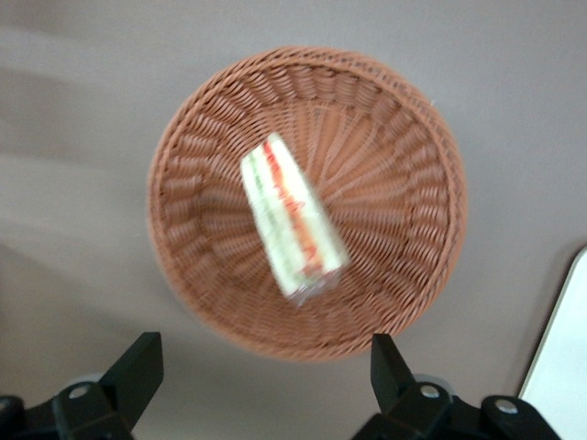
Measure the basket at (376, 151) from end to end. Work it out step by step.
Actual size ~ 28.6 cm
Edges: (149, 203), (465, 203)
Size in the image = 465 - 149 = 316 px
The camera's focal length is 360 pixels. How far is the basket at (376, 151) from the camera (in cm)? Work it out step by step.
Distance from the camera = focal length * actual size / size in the image = 360 * 28.6 / 316 = 32.6 cm
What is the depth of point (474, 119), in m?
0.35
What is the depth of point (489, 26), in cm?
33.1
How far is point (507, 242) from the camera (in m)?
0.37
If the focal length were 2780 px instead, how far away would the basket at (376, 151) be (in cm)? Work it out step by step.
Distance from the camera = focal length * actual size / size in the image = 2780 * 28.6 / 316 = 251.6 cm
